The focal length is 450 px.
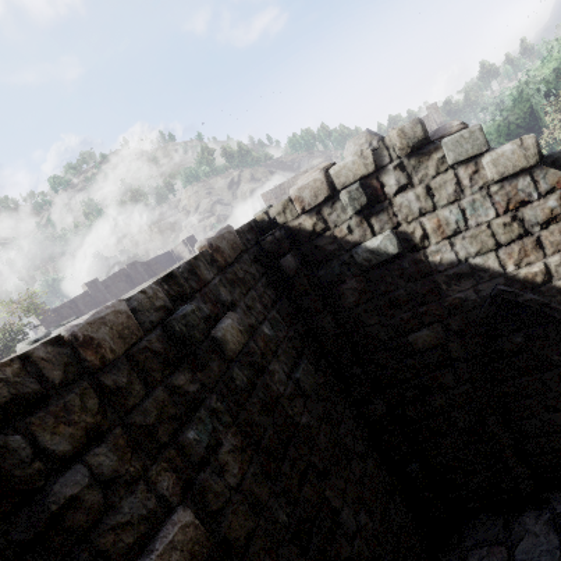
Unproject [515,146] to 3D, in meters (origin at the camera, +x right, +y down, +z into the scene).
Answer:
(3.13, -1.75, 5.83)

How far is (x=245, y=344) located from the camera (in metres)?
5.19

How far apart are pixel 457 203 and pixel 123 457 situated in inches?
211

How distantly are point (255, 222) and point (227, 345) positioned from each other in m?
2.87

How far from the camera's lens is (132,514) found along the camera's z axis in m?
3.05

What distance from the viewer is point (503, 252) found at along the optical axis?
6.30m

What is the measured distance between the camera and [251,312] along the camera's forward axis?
5.69 metres

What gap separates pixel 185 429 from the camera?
12.5 ft

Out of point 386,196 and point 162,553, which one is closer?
point 162,553

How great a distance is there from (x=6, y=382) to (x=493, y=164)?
234 inches

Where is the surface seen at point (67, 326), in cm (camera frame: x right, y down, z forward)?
(-147, 34, 324)

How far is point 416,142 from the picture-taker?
6.17 m

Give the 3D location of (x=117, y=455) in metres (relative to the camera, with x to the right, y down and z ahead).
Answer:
(-1.14, 1.25, 3.16)

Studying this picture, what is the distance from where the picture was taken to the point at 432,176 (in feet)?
20.7

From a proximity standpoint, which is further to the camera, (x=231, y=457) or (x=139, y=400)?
(x=231, y=457)

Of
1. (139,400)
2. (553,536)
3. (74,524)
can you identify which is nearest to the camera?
(74,524)

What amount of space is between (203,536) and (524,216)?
18.6ft

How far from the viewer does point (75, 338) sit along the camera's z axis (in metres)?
3.23

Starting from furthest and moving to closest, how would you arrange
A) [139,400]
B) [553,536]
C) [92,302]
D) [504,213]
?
[92,302] > [553,536] > [504,213] > [139,400]

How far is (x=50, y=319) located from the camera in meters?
41.6

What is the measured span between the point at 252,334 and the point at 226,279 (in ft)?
2.45

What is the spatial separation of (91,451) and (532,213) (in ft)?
19.8

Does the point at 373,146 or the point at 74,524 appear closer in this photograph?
the point at 74,524
